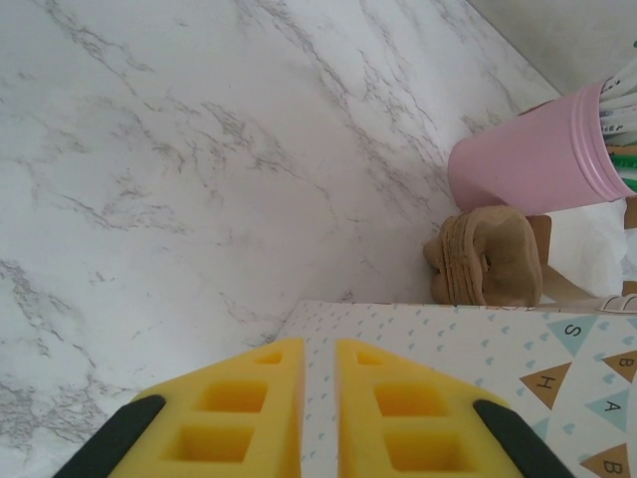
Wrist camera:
[INFO] the pink cup seen at column 540, row 163 left/right from fingers: 19.8 cm right.
